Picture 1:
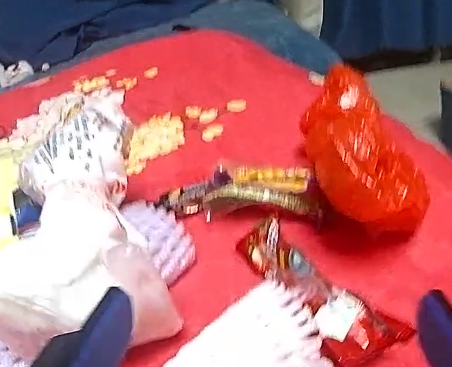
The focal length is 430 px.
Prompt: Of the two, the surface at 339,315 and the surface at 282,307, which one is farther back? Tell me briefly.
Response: Farther: the surface at 339,315

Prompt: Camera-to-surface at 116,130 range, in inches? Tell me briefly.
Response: Around 9.2 inches.

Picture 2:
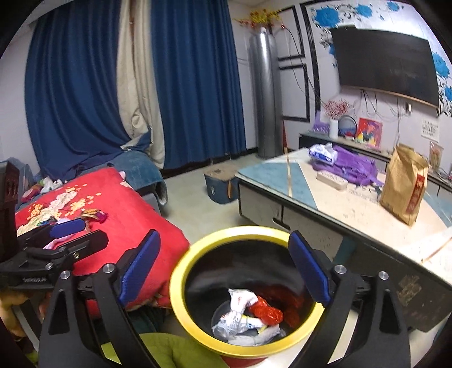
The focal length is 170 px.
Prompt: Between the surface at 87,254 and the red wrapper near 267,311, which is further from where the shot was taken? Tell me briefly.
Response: The farther one is the red wrapper near 267,311.

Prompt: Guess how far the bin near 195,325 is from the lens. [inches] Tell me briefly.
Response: It's roughly 7.2 inches from the lens.

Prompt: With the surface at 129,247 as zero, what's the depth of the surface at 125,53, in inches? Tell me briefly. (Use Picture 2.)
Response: The surface at 125,53 is 36.1 inches farther back.

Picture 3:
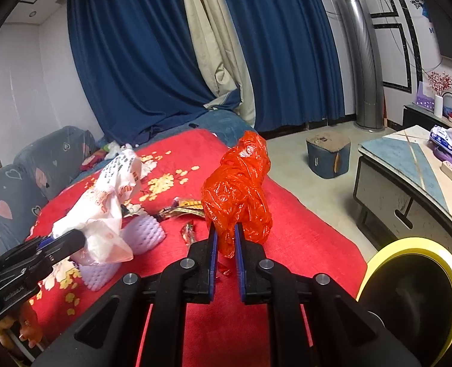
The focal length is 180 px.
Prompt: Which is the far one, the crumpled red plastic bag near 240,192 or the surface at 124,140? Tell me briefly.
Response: The surface at 124,140 lies farther out.

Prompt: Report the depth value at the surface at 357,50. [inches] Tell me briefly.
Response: About 47.1 inches.

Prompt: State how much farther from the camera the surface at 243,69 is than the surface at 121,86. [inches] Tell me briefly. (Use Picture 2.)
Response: Just about 29.1 inches.

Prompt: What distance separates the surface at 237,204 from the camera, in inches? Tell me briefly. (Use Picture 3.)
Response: Roughly 5.1 inches.

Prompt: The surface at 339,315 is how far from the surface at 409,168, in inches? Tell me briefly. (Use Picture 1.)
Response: 3.1 inches

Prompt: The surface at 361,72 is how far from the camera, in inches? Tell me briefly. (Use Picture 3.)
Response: 52.4 inches, roughly.

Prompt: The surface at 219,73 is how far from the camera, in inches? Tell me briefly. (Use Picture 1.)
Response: Estimated at 18.5 inches.

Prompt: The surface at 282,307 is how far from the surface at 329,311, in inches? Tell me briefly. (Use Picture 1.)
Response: It comes to 1.5 inches.

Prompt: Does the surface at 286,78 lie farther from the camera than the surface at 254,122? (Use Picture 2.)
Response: No

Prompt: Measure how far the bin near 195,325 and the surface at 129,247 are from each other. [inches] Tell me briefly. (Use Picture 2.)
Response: Approximately 6.6 inches.

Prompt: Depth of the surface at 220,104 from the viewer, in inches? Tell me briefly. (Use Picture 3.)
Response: Roughly 57.8 inches.

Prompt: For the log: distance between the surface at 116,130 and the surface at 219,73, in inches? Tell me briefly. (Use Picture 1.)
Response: ~10.2 inches

